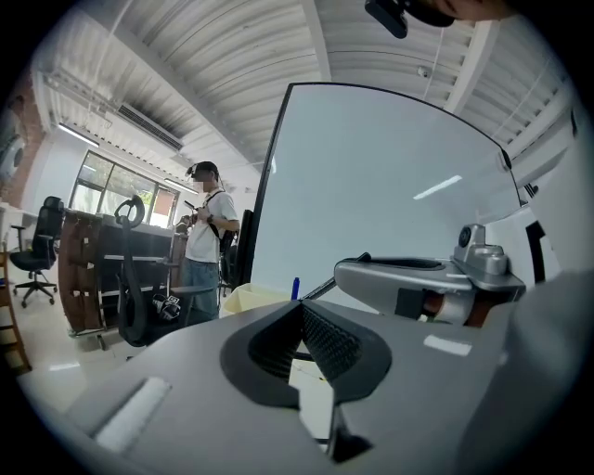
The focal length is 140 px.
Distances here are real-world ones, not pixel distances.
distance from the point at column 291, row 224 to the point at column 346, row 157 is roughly 0.222 metres
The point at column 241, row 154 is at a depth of 2.406 metres.
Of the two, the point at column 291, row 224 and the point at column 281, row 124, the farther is the point at column 281, row 124.
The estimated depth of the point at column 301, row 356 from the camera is 0.250 metres.
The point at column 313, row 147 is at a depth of 0.334 metres.
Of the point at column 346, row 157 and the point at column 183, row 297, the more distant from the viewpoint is the point at column 183, row 297.
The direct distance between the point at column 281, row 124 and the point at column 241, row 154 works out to 2.609 metres.
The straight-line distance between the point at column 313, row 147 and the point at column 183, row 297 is 0.828 metres.
